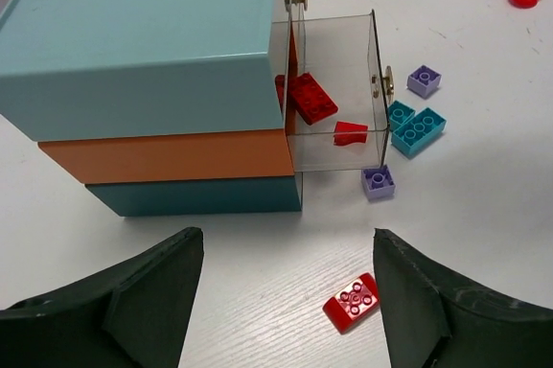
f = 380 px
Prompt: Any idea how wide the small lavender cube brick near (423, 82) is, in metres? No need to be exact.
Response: about 0.04 metres

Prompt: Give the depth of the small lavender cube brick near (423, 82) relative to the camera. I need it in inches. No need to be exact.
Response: about 20 inches

